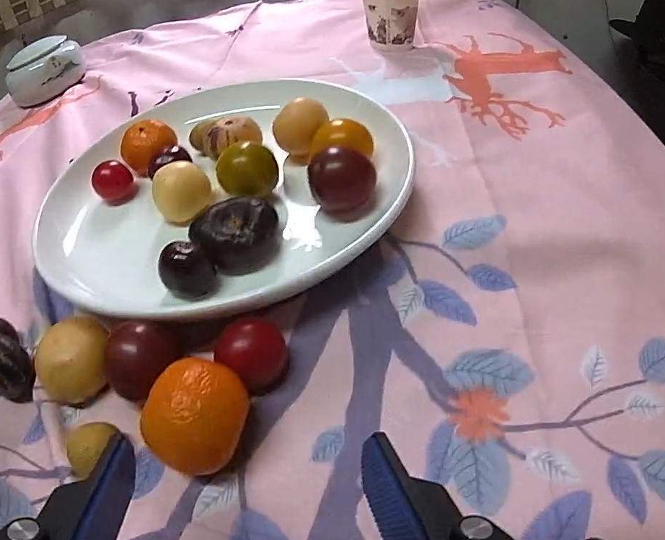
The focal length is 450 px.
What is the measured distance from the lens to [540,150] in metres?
0.308

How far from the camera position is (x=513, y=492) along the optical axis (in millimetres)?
150

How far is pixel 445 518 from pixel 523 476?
0.098m

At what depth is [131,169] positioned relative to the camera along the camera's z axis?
32.4 cm

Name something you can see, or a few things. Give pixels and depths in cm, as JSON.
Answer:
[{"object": "white oval plate", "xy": [84, 263], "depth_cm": 25.1}, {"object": "lidded jar", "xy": [42, 72], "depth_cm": 51.2}, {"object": "pink floral tablecloth", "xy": [582, 205], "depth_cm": 25.5}]

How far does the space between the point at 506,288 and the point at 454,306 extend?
0.033 meters

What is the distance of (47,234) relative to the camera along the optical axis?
0.249 meters

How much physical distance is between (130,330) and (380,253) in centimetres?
13.8

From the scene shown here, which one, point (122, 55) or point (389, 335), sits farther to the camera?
point (122, 55)

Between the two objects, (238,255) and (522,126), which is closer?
(238,255)

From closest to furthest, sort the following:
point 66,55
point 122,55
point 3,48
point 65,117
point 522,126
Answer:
1. point 522,126
2. point 65,117
3. point 66,55
4. point 122,55
5. point 3,48

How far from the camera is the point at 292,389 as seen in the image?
0.639 feet

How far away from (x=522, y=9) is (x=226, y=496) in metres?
1.296

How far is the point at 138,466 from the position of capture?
0.169 metres

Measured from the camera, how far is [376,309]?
0.727ft

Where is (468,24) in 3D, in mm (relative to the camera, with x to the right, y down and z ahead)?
(195, -332, 513)

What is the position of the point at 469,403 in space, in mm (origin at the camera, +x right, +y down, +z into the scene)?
(62, 56, 182)

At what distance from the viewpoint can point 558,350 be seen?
193 millimetres
